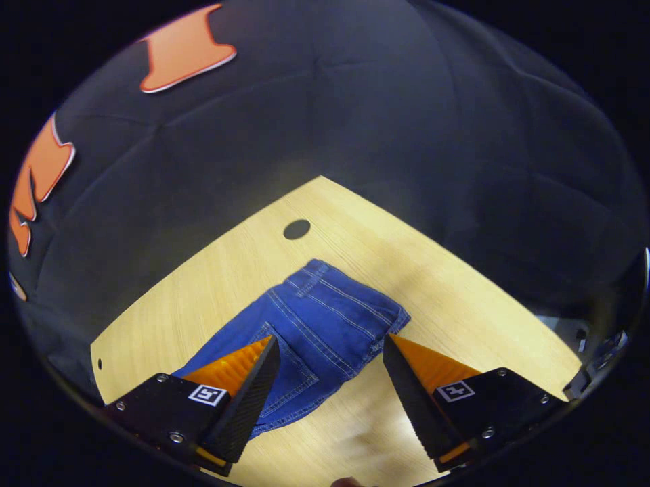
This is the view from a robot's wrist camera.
**Question:** What distance is the point at <351, 360> from the camera at, in cm? Just the number.
**Answer:** 17.3

**Question:** What distance is the point at <281, 320> from the camera at, in cm? Just the number.
**Answer:** 22.1

**Question:** What distance is the point at <345, 411> from the camera at, in cm? Just the number.
**Answer:** 14.4

**Question:** What distance is the point at <188, 317> from the camera at, in cm? Just the number.
**Answer:** 28.2

**Question:** What distance is the point at <252, 132> from the camera at, in cm? Just the number.
**Answer:** 28.3

**Question:** What distance is the point at <275, 321> from the camera at, in cm? Just the number.
**Answer:** 22.2

**Question:** Is the camera more than 10 cm away from the point at <364, 106>? True or false?
**Answer:** True

**Question:** Not the pixel distance, the real one: how far is the point at <281, 320> from the point at <275, 321>, in cm? Just the number.
**Answer:** 0.7

